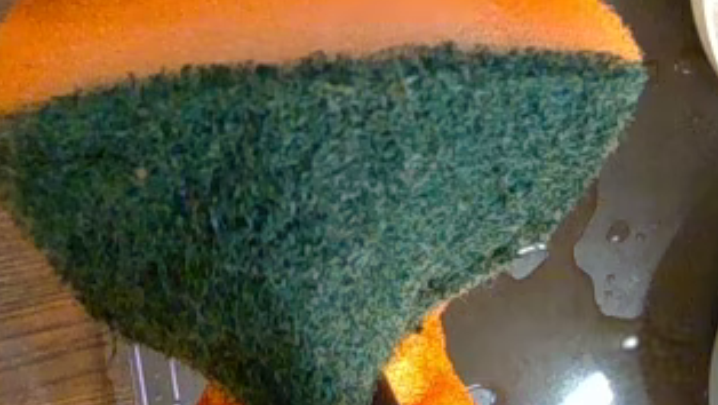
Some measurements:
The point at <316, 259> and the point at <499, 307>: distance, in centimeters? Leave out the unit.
25.2
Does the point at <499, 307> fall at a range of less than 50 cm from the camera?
Yes.
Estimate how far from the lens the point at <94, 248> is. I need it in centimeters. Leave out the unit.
6.5
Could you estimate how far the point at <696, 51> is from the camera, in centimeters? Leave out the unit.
29.7
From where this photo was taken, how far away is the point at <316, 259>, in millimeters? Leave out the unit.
68
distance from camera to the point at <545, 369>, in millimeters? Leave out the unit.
324
